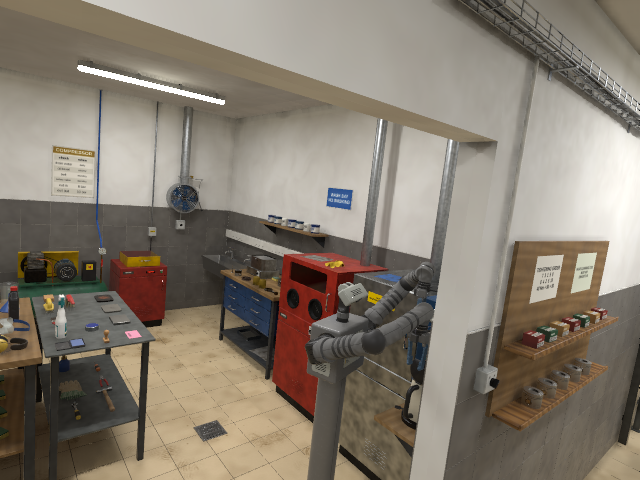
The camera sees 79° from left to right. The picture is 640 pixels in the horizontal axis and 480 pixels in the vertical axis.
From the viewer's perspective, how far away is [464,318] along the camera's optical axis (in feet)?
4.721

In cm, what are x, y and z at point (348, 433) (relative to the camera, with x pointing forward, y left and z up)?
(282.8, -20.8, -141.2)

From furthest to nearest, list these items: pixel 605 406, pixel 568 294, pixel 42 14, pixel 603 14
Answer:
pixel 605 406 > pixel 568 294 > pixel 603 14 > pixel 42 14

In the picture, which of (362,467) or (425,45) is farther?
(362,467)

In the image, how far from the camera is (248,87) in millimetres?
3821

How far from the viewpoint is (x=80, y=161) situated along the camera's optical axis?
4669mm

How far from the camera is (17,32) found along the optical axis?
289.3cm

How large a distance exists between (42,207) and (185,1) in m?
4.905

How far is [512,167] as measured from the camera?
1.440m

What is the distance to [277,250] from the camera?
4849 mm

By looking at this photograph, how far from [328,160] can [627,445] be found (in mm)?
3859

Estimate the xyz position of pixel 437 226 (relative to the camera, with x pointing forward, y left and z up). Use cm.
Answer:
(282.7, -85.7, 9.8)

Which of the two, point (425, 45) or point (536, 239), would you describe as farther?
point (536, 239)

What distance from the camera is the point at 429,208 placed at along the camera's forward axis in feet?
10.506

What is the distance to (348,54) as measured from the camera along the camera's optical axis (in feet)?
2.858

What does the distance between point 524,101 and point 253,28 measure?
1.118 meters

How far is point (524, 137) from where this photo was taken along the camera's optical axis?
1.412 m

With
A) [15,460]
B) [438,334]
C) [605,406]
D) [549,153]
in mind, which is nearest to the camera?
[438,334]

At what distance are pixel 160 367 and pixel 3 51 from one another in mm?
3259

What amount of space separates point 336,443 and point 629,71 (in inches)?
100.30

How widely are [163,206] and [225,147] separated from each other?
4.147 ft

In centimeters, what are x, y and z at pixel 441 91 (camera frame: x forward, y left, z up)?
(110.2, -34.5, 42.2)

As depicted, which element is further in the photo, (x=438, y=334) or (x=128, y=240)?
(x=128, y=240)
